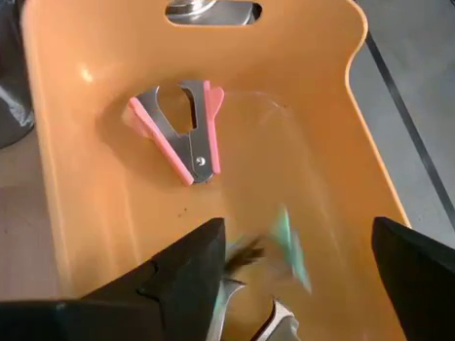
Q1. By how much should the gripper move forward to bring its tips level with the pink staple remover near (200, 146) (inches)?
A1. 2.8

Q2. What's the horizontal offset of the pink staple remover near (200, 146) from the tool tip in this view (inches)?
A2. 2.0 to the left

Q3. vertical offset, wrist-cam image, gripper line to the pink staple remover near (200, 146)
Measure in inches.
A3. 0.4 up

